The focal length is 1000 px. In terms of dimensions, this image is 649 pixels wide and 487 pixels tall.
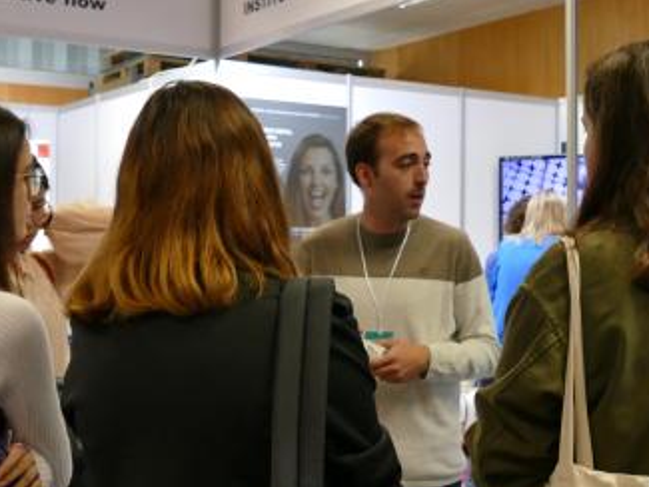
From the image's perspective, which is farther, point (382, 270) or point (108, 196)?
point (108, 196)

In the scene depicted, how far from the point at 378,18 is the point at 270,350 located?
25.1ft

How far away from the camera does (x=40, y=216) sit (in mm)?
2228

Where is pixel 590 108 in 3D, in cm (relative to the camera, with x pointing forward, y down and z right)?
(128, -18, 35)

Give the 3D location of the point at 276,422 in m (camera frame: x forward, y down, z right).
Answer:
(1.06, 0.19, -0.05)

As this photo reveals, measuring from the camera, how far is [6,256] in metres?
1.33

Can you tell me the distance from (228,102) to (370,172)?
1.13 m

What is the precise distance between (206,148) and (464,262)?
3.96ft

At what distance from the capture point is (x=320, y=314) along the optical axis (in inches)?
43.2

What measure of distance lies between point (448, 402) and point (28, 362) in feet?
3.96

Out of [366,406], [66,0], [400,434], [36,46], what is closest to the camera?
[366,406]

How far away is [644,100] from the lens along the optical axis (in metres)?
1.22

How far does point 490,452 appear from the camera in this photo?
4.01ft

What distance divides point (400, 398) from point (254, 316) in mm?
1125

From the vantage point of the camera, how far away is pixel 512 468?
3.99 feet

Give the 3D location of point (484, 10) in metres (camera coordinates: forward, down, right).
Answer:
(8.11, -1.91, 1.31)

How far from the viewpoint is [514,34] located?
26.6 ft

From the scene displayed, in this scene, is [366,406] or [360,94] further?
[360,94]

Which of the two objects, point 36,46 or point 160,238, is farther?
point 36,46

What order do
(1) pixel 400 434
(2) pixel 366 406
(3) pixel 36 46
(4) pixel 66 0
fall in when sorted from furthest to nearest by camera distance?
1. (3) pixel 36 46
2. (4) pixel 66 0
3. (1) pixel 400 434
4. (2) pixel 366 406

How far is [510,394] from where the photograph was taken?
120 cm

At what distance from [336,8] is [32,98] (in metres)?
5.64

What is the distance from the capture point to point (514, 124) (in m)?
6.96
